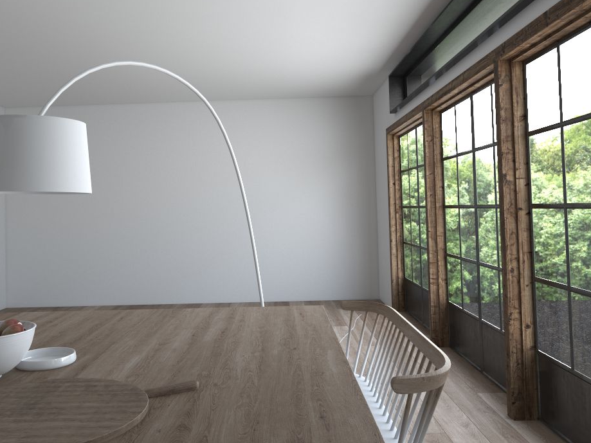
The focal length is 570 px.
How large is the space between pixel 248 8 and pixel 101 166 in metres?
4.42

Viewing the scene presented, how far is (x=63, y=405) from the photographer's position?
159cm

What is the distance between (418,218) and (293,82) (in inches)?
89.4

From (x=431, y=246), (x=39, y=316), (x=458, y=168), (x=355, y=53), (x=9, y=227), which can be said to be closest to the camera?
(x=39, y=316)

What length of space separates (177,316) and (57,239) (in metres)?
5.63

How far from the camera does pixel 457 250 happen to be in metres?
4.95

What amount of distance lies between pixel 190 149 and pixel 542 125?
17.9ft

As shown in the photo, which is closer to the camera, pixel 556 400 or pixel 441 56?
pixel 556 400

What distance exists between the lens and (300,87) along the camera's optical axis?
7262 millimetres

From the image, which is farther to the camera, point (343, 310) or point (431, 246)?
point (343, 310)

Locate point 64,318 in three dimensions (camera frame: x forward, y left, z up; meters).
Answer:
(2.98, 1.22, -0.51)

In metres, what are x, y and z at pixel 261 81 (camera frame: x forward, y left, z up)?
(6.83, 0.42, 1.70)

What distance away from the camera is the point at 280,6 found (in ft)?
14.0

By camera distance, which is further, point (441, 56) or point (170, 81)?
point (170, 81)

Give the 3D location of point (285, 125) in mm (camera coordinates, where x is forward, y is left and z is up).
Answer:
(7945, 149, 1360)

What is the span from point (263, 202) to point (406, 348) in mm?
5732

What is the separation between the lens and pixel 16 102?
7.47 m

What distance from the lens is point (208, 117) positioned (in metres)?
7.91

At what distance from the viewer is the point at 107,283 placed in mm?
7922

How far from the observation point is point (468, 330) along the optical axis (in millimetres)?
4760

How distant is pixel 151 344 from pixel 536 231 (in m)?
2.33

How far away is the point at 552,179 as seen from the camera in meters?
3.22

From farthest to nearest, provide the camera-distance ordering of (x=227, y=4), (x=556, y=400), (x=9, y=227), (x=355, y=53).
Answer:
1. (x=9, y=227)
2. (x=355, y=53)
3. (x=227, y=4)
4. (x=556, y=400)
